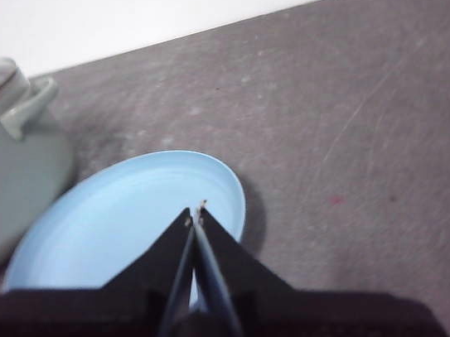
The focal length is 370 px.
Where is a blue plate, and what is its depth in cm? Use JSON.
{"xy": [106, 221], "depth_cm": 34.8}
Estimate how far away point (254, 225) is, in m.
0.29
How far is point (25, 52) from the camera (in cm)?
88.2
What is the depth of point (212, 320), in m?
0.09
